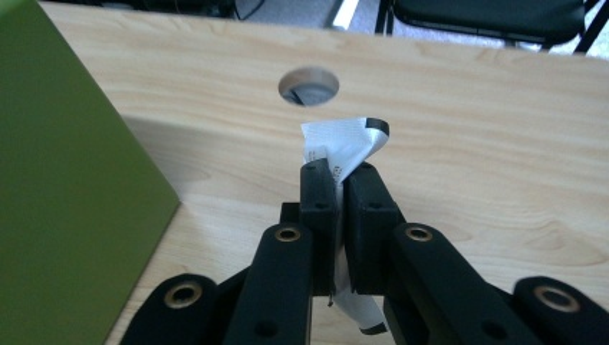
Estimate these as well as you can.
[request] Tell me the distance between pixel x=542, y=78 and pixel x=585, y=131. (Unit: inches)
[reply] 2 inches
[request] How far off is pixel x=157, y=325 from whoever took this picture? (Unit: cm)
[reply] 5 centimetres
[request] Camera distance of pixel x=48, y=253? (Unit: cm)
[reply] 12 centimetres
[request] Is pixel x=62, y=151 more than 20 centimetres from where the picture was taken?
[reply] no
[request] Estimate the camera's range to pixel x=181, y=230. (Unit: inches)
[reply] 7 inches
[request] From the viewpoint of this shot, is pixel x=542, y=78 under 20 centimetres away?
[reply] no
